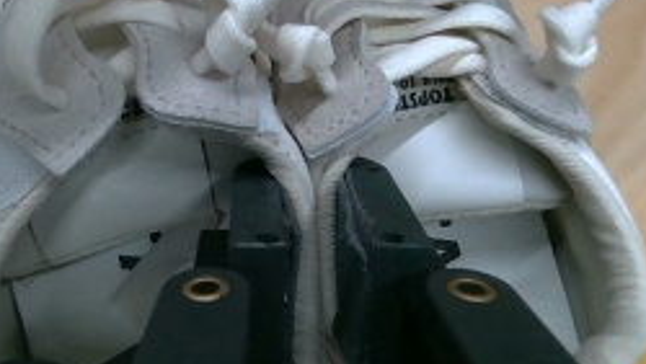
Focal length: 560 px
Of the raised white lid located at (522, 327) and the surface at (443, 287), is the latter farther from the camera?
Not in this picture
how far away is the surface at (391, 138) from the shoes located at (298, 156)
2.5 centimeters
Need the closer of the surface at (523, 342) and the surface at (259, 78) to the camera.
The surface at (523, 342)
